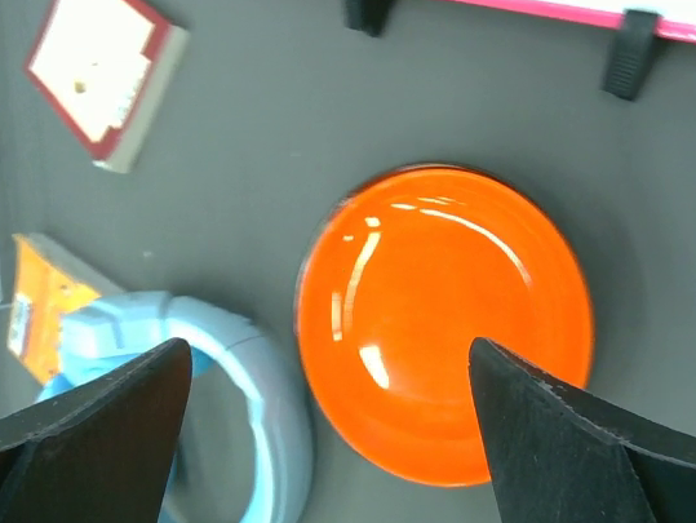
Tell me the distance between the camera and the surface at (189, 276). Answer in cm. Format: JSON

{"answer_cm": 38.3}

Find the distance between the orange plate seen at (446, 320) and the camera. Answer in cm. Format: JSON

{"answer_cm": 25.3}

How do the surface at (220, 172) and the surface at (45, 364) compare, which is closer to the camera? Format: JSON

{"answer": "surface at (220, 172)"}

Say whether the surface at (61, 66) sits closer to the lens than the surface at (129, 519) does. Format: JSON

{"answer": false}

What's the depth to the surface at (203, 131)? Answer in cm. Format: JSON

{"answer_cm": 38.2}

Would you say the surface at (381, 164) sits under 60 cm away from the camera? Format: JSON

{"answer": true}

